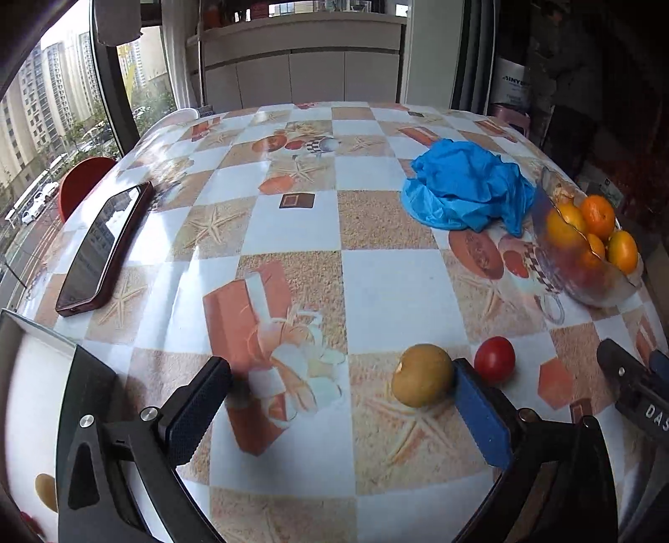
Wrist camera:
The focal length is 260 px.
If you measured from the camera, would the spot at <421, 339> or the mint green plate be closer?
I can't see the mint green plate here.
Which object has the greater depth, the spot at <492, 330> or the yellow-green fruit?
Looks like the spot at <492, 330>.
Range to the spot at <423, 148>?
It's about 0.258 meters away.
